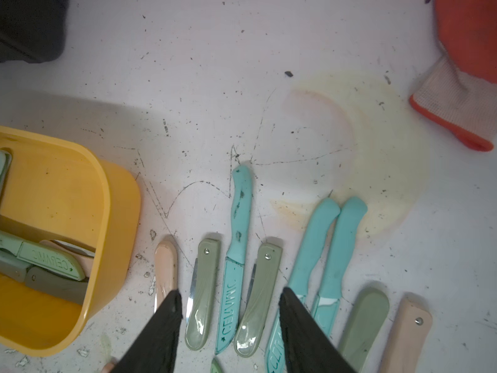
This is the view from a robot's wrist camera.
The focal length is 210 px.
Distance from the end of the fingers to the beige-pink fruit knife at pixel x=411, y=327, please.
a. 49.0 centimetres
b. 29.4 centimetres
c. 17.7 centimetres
c
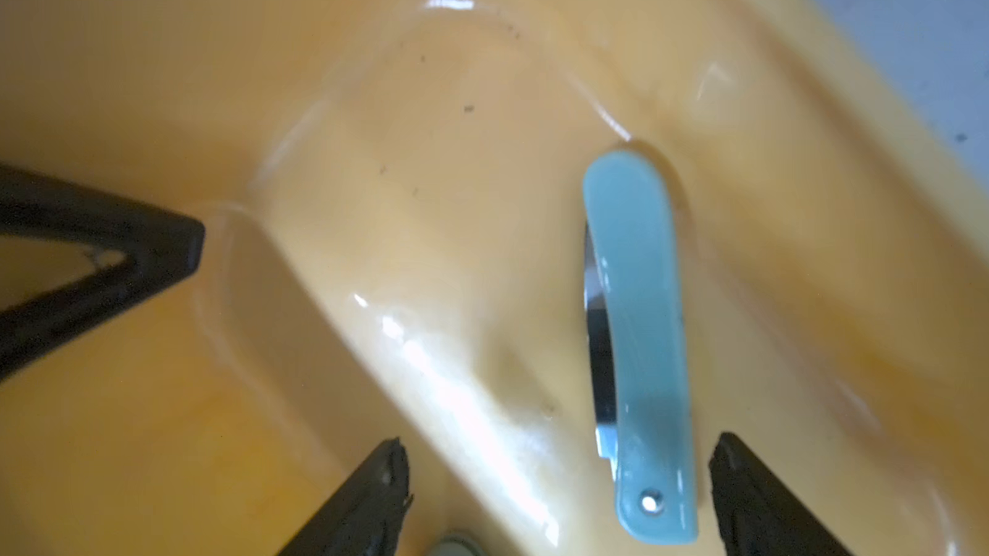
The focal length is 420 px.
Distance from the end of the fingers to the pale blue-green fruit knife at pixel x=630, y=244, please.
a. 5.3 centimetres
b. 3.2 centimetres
a
